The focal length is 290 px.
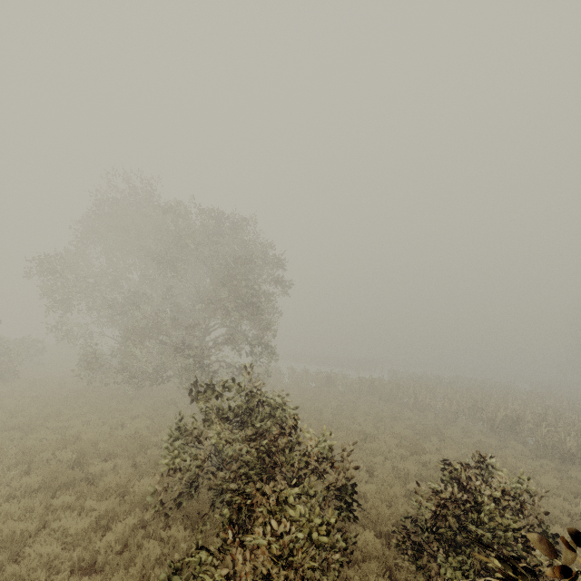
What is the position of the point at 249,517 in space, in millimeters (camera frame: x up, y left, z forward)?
(-3513, 638, 4488)

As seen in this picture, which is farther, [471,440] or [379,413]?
[379,413]

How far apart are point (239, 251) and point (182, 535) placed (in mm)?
14803

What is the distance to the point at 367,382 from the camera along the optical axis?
2689 centimetres

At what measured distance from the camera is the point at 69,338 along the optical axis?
807 inches

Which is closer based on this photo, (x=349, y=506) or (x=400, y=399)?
(x=349, y=506)

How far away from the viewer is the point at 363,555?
20.7ft

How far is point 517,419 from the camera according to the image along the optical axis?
16.2 metres

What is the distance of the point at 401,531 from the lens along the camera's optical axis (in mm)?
5246

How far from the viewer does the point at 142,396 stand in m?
18.6

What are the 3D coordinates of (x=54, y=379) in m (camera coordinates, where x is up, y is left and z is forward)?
(-6.29, 16.57, 20.44)

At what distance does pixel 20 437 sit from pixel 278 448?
11295 millimetres

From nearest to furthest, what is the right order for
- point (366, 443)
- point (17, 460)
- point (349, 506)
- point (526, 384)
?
point (349, 506), point (17, 460), point (366, 443), point (526, 384)

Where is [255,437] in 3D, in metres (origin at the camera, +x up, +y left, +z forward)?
(-3.00, 0.72, 5.95)

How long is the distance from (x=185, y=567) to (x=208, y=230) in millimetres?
15686

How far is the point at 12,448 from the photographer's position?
9.27 meters

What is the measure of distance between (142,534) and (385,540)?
225 inches

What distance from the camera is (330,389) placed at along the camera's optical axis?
2608 centimetres

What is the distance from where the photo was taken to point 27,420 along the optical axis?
38.7 feet

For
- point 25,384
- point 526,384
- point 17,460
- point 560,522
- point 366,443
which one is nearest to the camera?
point 560,522

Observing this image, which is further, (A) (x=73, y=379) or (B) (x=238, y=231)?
(A) (x=73, y=379)

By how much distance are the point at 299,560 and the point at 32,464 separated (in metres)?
9.55
